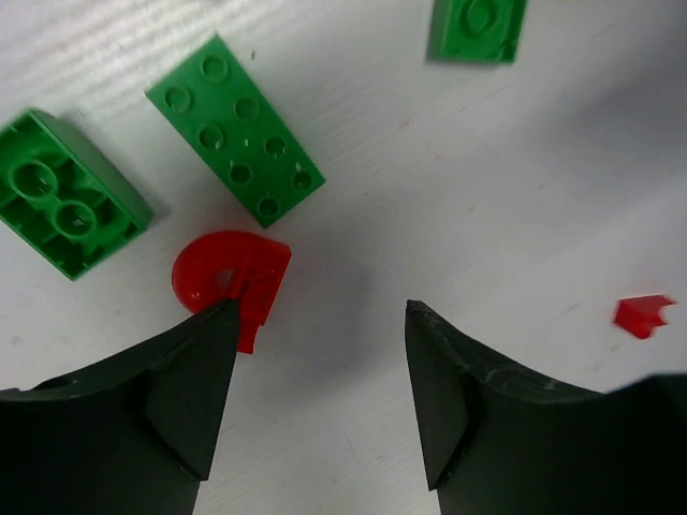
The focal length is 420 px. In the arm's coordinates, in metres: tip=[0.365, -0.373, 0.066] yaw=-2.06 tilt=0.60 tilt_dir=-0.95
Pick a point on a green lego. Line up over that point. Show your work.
Green lego: at (210, 101)
Where the gripper would land: (297, 268)
Error right in the picture ≈ -0.031 m
Error up in the picture ≈ 0.069 m
Picture right, in the arm's axes = (cos(yaw), sin(yaw)) = (cos(-2.06), sin(-2.06)) = (-0.470, -0.883)
Picture up, in the arm's axes = (-sin(yaw), cos(yaw)) = (0.883, -0.470)
Move = error right · picture right + error up · picture up = -0.031 · (-0.470, -0.883) + 0.069 · (0.883, -0.470) = (0.075, -0.005) m
Goal = tip + move = (0.365, -0.373) + (0.075, -0.005) = (0.440, -0.378) m
Distance to move = √(0.075² + (-0.005)²) = 0.075 m
Already lined up (within 0.02 m)? 0.075 ≥ 0.02, so no
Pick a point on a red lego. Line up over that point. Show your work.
Red lego: at (239, 265)
Where the gripper would land: (297, 268)
Error right in the picture ≈ -0.025 m
Error up in the picture ≈ 0.009 m
Picture right, in the arm's axes = (cos(yaw), sin(yaw)) = (cos(-2.06), sin(-2.06)) = (-0.470, -0.883)
Picture up, in the arm's axes = (-sin(yaw), cos(yaw)) = (0.883, -0.470)
Move = error right · picture right + error up · picture up = -0.025 · (-0.470, -0.883) + 0.009 · (0.883, -0.470) = (0.020, 0.018) m
Goal = tip + move = (0.365, -0.373) + (0.020, 0.018) = (0.385, -0.355) m
Distance to move = √(0.020² + 0.018²) = 0.027 m
Already lined up (within 0.02 m)? 0.027 ≥ 0.02, so no
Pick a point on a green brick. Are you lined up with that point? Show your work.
Green brick: at (478, 31)
Where the gripper would land: (297, 268)
Error right in the picture ≈ 0.068 m
Error up in the picture ≈ 0.094 m
Picture right, in the arm's axes = (cos(yaw), sin(yaw)) = (cos(-2.06), sin(-2.06)) = (-0.470, -0.883)
Picture up, in the arm's axes = (-sin(yaw), cos(yaw)) = (0.883, -0.470)
Move = error right · picture right + error up · picture up = 0.068 · (-0.470, -0.883) + 0.094 · (0.883, -0.470) = (0.051, -0.104) m
Goal = tip + move = (0.365, -0.373) + (0.051, -0.104) = (0.416, -0.477) m
Distance to move = √(0.051² + (-0.104)²) = 0.116 m
Lined up (within 0.02 m)? 0.116 ≥ 0.02, so no
